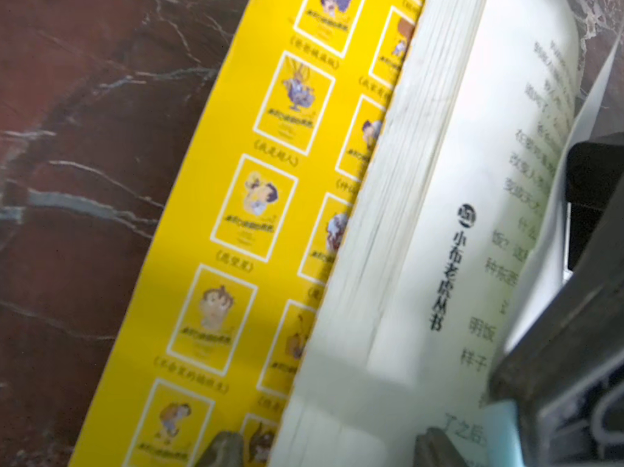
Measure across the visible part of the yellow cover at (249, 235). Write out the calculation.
Actual size ≈ 4.3 cm
Edge pixels: (167, 204), (331, 266)
Apparent size = √((331 - 167)² + (266 - 204)²) = 175 px
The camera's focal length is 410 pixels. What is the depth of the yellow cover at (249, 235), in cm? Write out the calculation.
Distance = focal length · actual size / apparent size = 410 · 4.3 / 175 = 10.1 cm
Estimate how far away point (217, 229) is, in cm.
10.0
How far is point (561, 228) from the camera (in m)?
0.132
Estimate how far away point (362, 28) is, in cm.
11.2
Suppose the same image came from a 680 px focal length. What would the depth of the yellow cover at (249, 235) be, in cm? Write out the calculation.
Distance = focal length · actual size / apparent size = 680 · 4.3 / 175 = 16.7 cm
